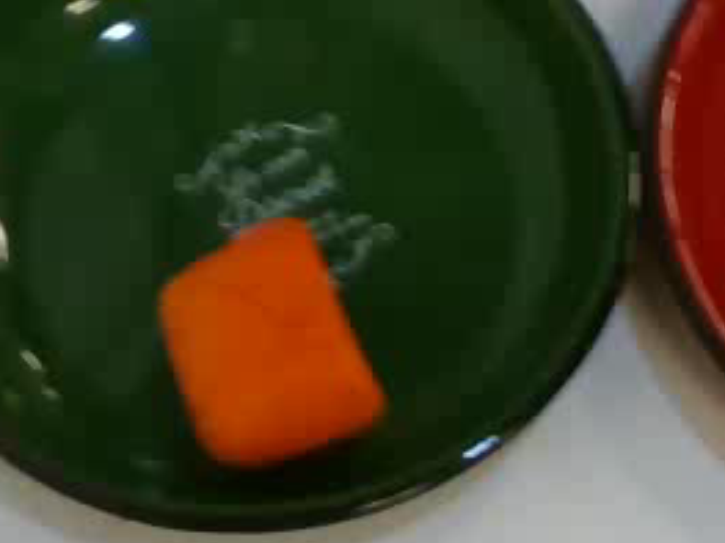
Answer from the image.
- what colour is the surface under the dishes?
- white or pale grey
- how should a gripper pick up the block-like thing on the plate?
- pinch it gently by opposite sides
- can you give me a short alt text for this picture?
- a blurry close-up of an orange block on a dark green plate, with a red dish at the right edge.
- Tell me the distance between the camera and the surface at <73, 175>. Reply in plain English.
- Roughly 524 mm from the viewpoint.
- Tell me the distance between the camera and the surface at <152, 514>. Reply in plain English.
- Roughly 454 mm.
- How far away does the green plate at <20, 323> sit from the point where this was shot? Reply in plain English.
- Depth: 498 mm.
